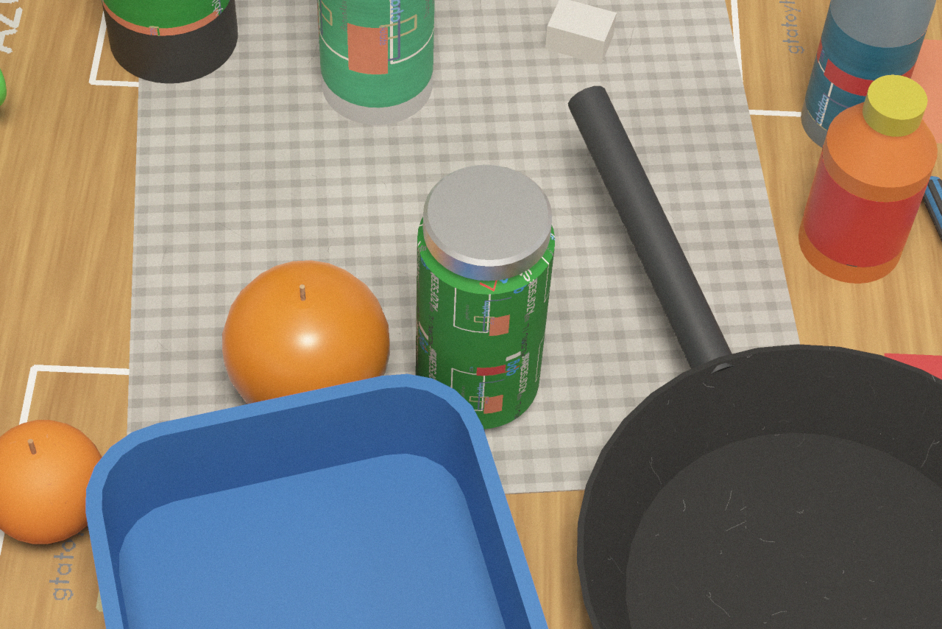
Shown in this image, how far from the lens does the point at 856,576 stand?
0.90m

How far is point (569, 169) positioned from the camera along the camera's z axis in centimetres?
104.3

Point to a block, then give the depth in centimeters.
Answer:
(581,31), 107.8 centimeters

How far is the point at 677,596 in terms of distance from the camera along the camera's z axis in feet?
2.91

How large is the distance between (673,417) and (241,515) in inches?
8.62

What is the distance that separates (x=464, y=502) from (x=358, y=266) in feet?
0.52

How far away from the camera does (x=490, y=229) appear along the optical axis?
2.740 ft

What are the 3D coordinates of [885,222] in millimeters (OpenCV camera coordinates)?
(217, -48, 961)

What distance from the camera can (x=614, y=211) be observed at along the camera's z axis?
3.369 feet

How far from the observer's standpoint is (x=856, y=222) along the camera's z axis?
0.96m

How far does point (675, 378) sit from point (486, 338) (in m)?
0.10

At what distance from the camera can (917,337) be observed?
0.98 m

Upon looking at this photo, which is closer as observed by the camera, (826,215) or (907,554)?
(907,554)

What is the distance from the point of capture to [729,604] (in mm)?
885

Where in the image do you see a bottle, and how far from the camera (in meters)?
(869, 183), 0.938 meters

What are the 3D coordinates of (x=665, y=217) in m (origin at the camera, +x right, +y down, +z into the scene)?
(0.101, -0.050, 0.954)

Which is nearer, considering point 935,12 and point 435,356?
point 435,356

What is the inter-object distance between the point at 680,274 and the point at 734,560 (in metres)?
0.15

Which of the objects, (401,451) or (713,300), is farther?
(713,300)
